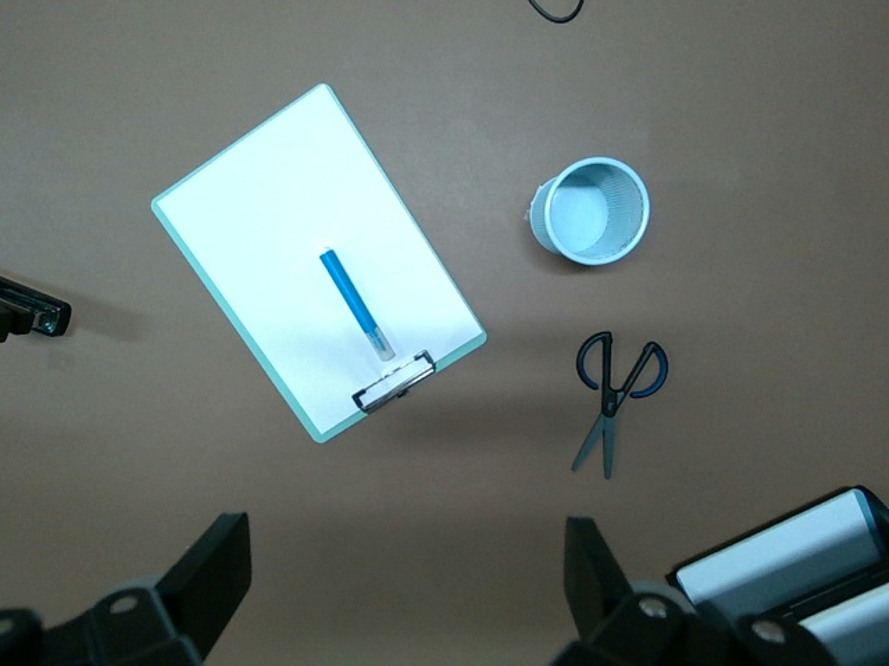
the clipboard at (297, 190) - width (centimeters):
22.1
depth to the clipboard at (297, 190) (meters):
0.548
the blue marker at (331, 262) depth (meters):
0.543
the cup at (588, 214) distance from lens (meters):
0.545
